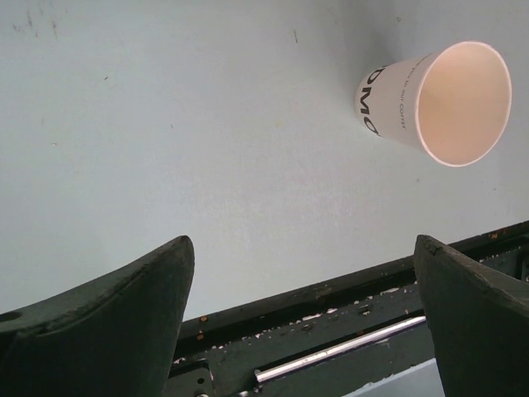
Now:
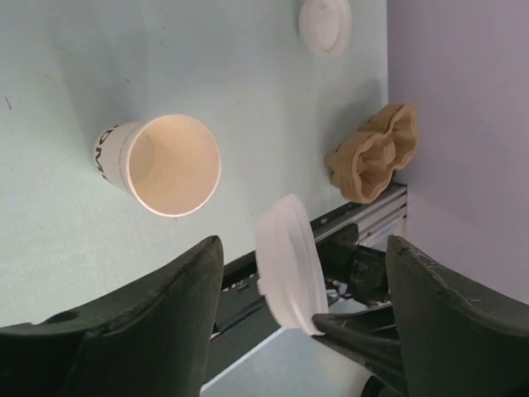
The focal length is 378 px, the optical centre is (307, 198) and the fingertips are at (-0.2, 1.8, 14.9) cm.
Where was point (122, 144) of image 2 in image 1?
[407, 76]
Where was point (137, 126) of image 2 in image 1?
[423, 58]
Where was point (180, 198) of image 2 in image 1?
[459, 146]
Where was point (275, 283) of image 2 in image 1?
out of view
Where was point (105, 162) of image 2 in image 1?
[374, 102]
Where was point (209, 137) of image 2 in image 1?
[503, 74]
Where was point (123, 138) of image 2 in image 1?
[407, 70]
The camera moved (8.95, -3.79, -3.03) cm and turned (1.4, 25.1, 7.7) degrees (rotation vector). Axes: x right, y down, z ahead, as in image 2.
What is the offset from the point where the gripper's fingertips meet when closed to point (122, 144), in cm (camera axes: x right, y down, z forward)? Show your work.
In image 1: (407, 76)
Lens distortion: small
With the camera's turn undone = (407, 76) rotated by (-1.4, -25.1, -7.7) degrees = (222, 86)
Disparity in x = 222 - 122 = 100 px
Pixels from centre = 222 - 307 = -85 px
Depth = (focal length * move right - pixels from centre * move ahead) / disparity = (378 * 8.95 - (-85) * (-3.03)) / 100 = (3383.1 - 257.55) / 100 = 3125.55 / 100 = 31.3 cm
Right of the camera = (x - centre x) * depth / focal length = (122 - 307) * 31.3 / 378 = -15.3 cm
Down from the camera = (y - centre y) * depth / focal length = (144 - 198) * 31.3 / 378 = -4.5 cm
Offset = (right, down, depth) - fingertips = (-15.3, -4.5, 31.3) - (-0.2, 1.8, 14.9) = (-15.1, -6.3, 16.4) cm
Is that point where the fingertips would close? no
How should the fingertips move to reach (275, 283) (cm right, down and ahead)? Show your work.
In image 1: out of view, so can't triangulate
Depth ~ 21.3 cm
Right of the camera = (x - centre x) * depth / focal length = (275 - 307) * 21.3 / 378 = -1.8 cm
Down from the camera = (y - centre y) * depth / focal length = (283 - 198) * 21.3 / 378 = 4.8 cm
Offset = (right, down, depth) - fingertips = (-1.8, 4.8, 21.3) - (-0.2, 1.8, 14.9) = (-1.6, 3.0, 6.4) cm
Is that point where the fingertips would close? no
